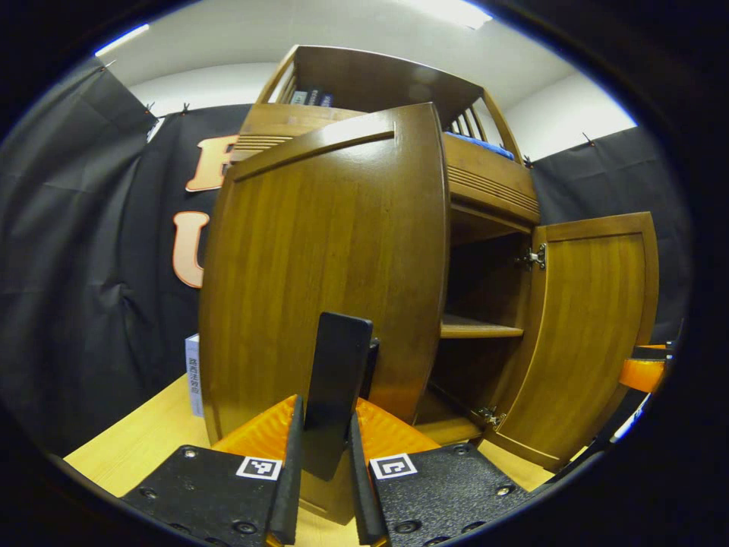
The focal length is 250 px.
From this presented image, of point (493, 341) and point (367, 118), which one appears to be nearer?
point (367, 118)

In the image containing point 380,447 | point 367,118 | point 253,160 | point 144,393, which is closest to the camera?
point 380,447

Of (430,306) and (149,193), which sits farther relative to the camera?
(149,193)

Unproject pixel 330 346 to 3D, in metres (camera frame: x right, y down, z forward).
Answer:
(-0.015, 0.039, 0.109)

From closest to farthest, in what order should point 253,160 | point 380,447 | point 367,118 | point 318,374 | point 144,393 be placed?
point 380,447
point 318,374
point 367,118
point 253,160
point 144,393

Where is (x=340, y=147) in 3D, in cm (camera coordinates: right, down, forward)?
(-1.6, -12.3, 18.3)

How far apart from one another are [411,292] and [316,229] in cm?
9.5

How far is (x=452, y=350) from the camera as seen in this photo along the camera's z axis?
62.2 centimetres

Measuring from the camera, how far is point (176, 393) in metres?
0.459

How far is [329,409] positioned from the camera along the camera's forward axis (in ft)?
0.338

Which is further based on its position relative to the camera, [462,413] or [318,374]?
[462,413]

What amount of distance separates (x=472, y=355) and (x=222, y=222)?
1.944 feet

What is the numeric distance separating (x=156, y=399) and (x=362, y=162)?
74.9 cm

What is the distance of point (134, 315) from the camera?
61.9cm

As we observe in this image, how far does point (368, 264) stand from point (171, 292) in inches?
35.32

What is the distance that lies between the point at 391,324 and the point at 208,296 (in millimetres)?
236

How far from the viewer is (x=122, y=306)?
1.854ft

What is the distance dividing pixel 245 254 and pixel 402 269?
0.538 ft

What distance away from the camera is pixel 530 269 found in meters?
0.378

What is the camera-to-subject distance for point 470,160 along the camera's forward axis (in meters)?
0.350

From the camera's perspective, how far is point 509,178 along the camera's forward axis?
0.365m

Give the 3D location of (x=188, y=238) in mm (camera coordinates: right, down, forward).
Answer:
(-610, -147, 684)

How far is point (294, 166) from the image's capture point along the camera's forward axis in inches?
8.08
